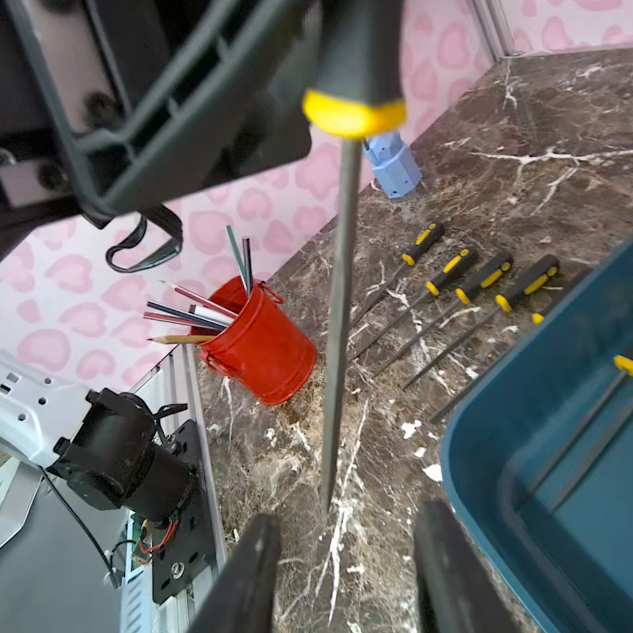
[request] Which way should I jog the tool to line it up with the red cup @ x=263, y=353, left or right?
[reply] For the red cup @ x=263, y=353, it's left.
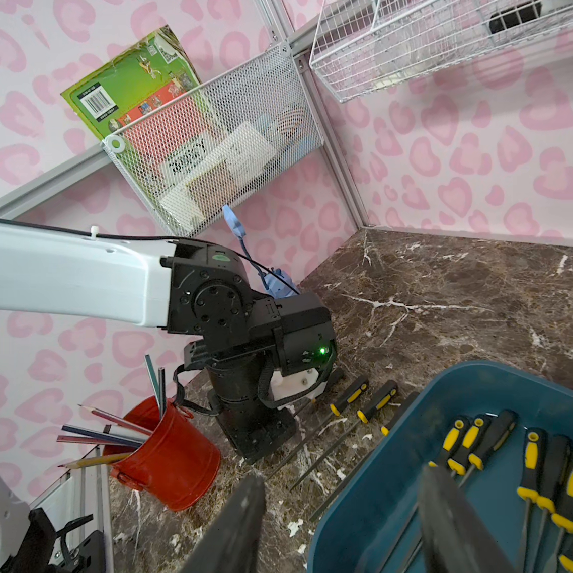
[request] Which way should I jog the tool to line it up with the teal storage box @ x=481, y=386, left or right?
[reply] For the teal storage box @ x=481, y=386, it's right.
